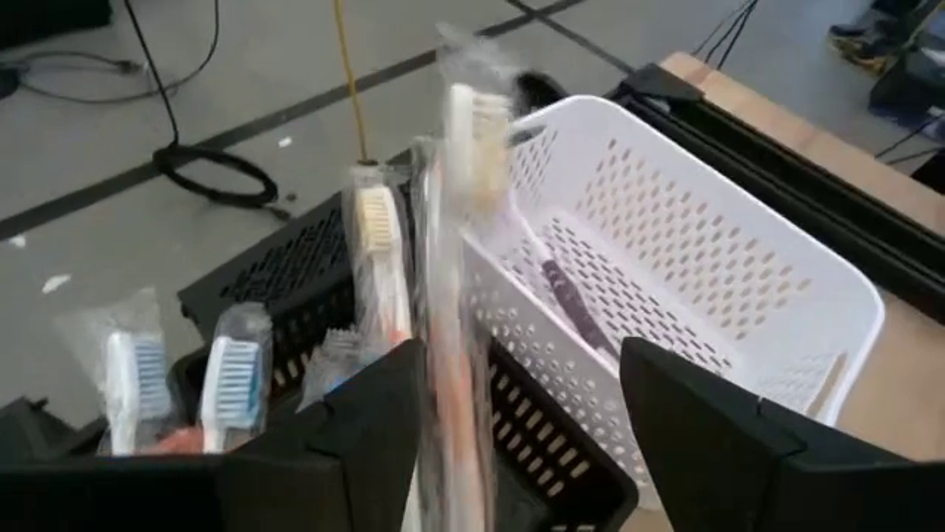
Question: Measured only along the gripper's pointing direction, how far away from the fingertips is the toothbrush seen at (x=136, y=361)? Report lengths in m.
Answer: The axial distance from the jaws to the toothbrush seen at (x=136, y=361) is 0.041 meters.

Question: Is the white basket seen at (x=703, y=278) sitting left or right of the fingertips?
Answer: Compared with the jaws, the white basket is off to the right.

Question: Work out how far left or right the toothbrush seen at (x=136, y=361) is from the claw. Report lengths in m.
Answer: To be in line with the toothbrush seen at (x=136, y=361), the fingertips should slide 0.124 meters left.

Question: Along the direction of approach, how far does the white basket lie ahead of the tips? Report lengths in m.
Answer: The approach-axis offset between the TCP and the white basket is 0.176 meters.

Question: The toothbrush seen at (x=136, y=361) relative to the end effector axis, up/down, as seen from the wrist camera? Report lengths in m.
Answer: In the gripper's frame, the toothbrush seen at (x=136, y=361)'s up/down displacement from the approach line is 0.027 meters down.

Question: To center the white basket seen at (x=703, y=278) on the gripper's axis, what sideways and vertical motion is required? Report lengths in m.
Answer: The alignment correction needed for the white basket seen at (x=703, y=278) in the gripper frame is 0.128 meters right and 0.048 meters down.

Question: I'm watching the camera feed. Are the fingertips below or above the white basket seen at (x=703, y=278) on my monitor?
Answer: In the photo, the fingertips are below the white basket seen at (x=703, y=278).

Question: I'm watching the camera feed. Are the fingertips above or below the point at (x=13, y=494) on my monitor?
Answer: The fingertips appear above the point at (x=13, y=494) in the image.

